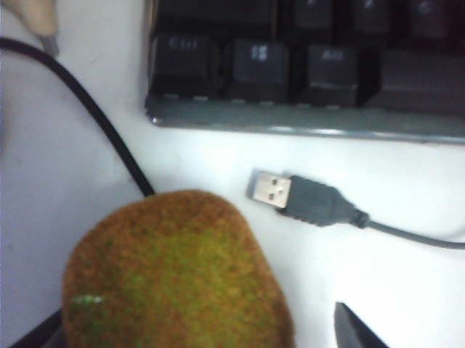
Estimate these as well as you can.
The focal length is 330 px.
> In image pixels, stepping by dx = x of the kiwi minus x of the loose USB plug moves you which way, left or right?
Left
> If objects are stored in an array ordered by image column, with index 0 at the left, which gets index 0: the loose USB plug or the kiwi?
The kiwi
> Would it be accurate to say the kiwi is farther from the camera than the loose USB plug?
No
